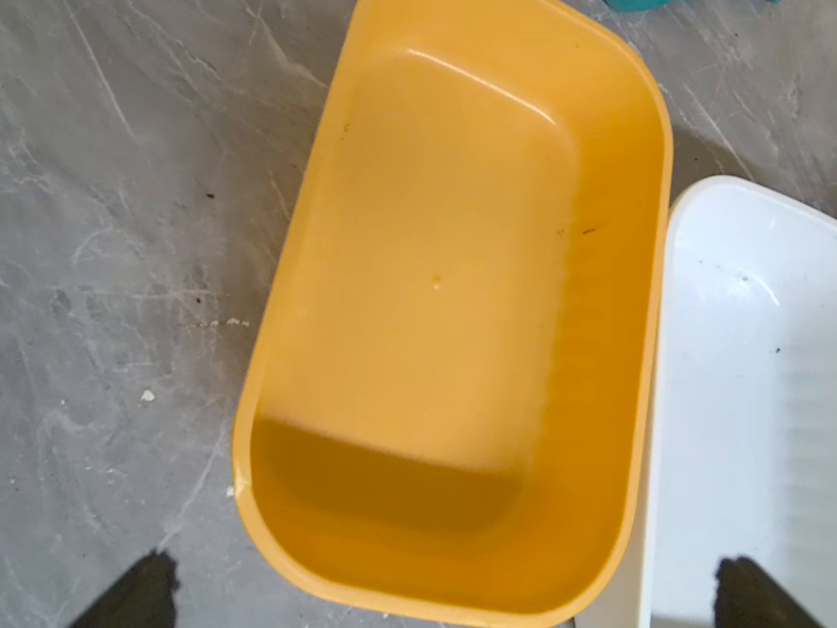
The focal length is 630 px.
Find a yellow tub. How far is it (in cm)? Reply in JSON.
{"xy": [440, 415], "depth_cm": 29.6}
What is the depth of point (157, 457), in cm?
24.9
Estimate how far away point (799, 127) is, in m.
0.446
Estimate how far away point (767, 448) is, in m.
0.372
